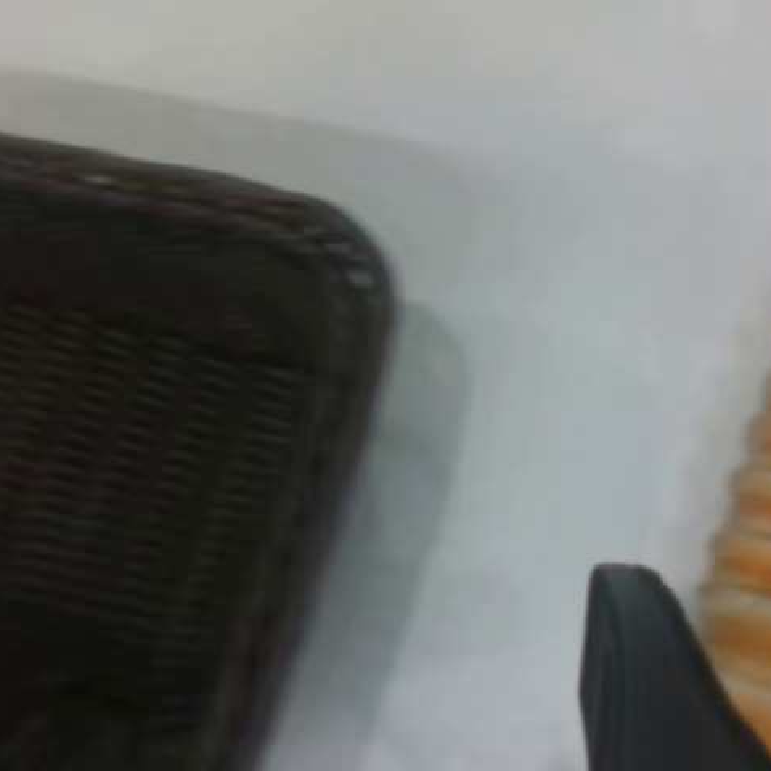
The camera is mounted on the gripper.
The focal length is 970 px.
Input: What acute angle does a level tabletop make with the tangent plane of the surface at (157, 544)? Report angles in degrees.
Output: about 1°
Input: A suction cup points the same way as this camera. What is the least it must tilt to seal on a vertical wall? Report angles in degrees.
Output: about 69°
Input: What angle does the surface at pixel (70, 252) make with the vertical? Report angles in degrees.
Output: about 7°
